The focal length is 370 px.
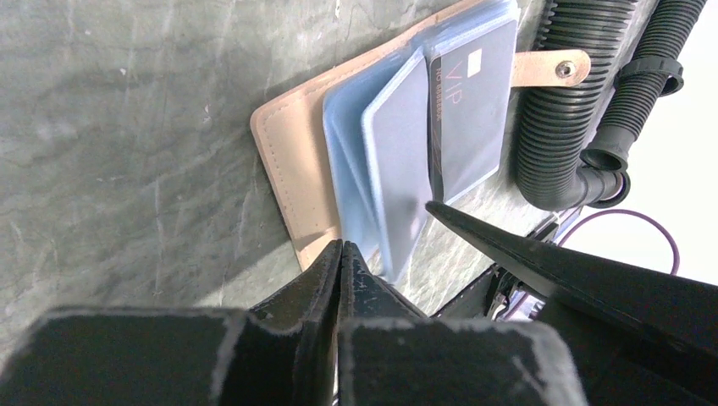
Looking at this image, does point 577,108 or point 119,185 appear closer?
point 119,185

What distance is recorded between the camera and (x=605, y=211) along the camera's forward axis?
66.0cm

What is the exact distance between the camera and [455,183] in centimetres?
20.5

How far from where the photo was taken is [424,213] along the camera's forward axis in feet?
0.63

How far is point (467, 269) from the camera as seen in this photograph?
13.73 inches

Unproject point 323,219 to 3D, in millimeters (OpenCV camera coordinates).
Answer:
(-15, 6, 158)

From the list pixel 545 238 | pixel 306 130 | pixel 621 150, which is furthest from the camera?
pixel 545 238

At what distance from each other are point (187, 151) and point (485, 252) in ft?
0.41

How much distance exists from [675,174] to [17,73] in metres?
0.76

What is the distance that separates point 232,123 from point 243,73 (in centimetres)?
1.6

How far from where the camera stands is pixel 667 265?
61.9cm

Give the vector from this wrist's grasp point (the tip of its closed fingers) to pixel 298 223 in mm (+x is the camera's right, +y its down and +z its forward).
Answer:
(-19, -10, 2)

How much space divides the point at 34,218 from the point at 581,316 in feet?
0.56

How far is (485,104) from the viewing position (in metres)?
0.18

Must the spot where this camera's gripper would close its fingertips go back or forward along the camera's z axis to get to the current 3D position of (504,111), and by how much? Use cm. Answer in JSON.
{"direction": "forward", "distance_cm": 5.3}

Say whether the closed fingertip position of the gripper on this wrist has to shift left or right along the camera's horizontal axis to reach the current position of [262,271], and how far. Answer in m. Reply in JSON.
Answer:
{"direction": "left", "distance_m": 0.034}

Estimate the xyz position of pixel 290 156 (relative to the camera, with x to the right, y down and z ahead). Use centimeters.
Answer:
(-2.4, -1.7, 13.2)

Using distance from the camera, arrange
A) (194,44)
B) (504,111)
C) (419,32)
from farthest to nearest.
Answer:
(504,111)
(419,32)
(194,44)

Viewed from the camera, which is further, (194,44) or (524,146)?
(524,146)

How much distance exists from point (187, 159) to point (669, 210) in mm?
743

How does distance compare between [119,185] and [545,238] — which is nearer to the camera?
[119,185]

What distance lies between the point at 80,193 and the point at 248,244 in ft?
0.19

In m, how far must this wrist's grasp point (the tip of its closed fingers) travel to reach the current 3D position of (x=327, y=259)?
0.03

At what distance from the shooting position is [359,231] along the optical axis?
162mm

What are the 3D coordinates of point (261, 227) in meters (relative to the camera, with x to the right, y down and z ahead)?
(-0.037, 0.009, 0.142)

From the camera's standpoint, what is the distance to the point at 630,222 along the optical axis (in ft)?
2.10

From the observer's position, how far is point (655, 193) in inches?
23.57
